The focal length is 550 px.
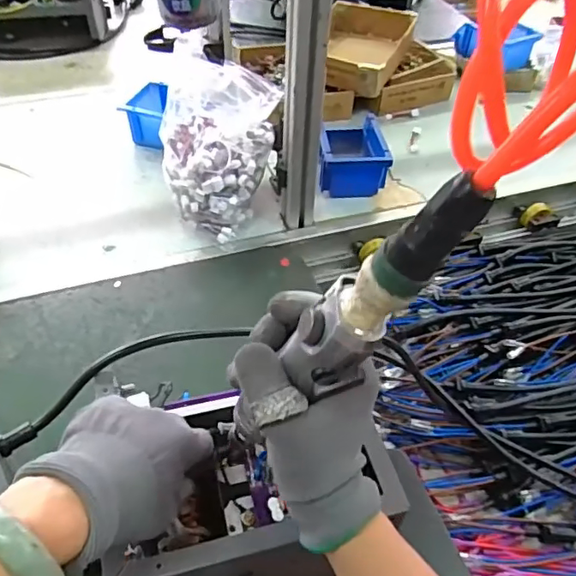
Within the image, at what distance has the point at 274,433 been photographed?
301mm

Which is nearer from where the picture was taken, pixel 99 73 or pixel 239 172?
pixel 239 172

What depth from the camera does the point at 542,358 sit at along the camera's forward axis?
727mm

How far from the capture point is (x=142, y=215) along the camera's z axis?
2.668ft

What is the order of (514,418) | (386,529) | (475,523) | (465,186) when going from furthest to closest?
(514,418) → (475,523) → (386,529) → (465,186)

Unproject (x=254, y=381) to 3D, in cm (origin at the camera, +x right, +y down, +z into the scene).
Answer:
(-1.8, 5.1, 30.2)

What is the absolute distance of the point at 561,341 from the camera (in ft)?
2.436

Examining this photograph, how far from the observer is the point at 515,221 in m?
0.909

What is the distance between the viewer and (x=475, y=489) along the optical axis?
628 mm

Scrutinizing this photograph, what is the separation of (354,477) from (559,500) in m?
0.402

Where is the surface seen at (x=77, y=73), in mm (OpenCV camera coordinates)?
(-442, -451, 1161)

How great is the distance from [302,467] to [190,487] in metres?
0.126

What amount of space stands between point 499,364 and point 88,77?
996mm

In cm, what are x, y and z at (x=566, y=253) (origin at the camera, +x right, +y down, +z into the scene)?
(43.1, -5.4, 85.6)

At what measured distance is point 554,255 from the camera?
0.843 metres

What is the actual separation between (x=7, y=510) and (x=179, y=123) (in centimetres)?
59.0

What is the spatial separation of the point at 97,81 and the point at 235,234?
0.624 metres

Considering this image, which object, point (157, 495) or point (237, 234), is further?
point (237, 234)

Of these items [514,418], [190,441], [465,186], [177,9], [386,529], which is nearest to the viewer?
[465,186]

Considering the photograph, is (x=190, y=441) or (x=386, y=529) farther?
(x=190, y=441)

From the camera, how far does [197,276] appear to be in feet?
2.456

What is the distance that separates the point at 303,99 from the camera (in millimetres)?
668

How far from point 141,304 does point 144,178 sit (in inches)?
10.56
